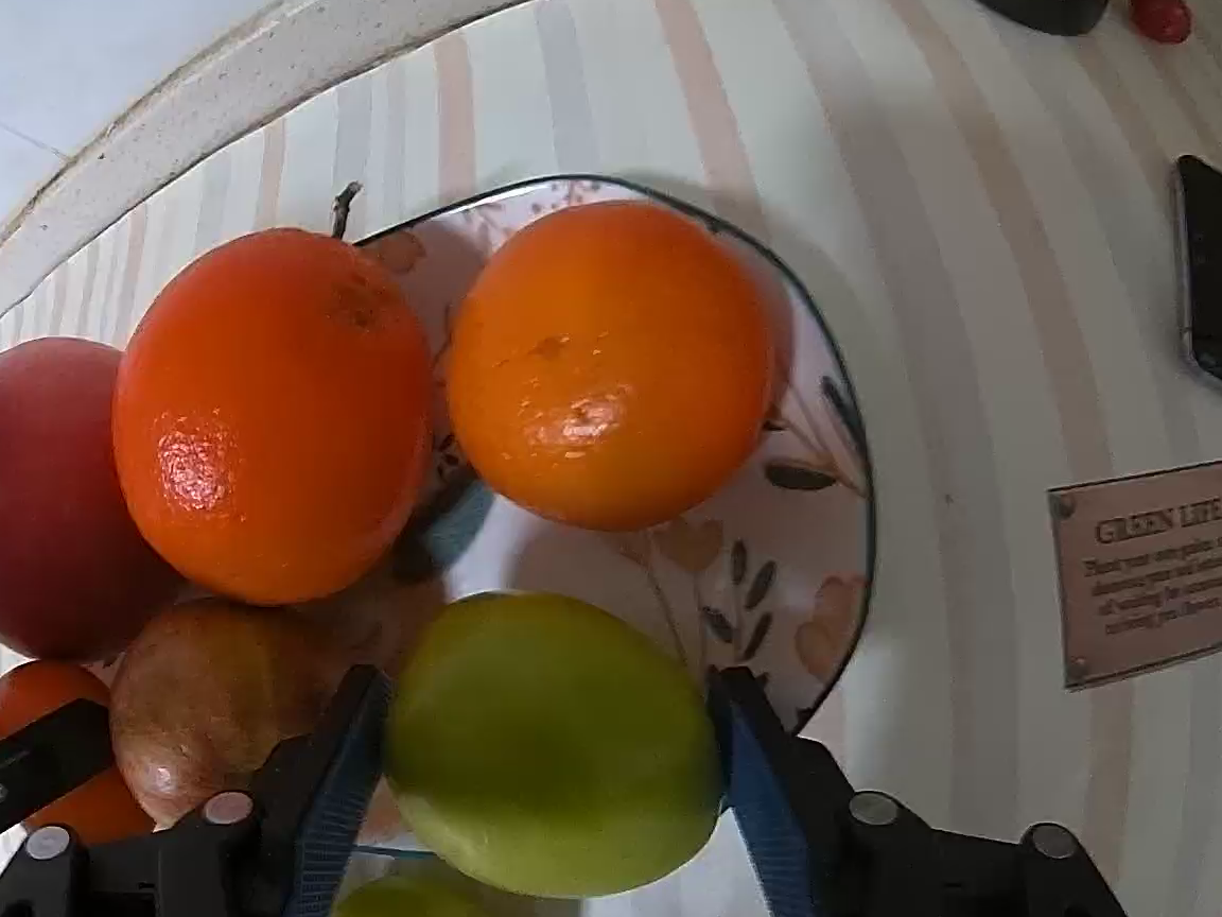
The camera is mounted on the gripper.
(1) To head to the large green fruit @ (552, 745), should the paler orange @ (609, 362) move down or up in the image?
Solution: down
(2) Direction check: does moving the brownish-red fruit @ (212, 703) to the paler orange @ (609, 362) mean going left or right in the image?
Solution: right
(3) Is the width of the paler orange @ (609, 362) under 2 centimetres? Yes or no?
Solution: no
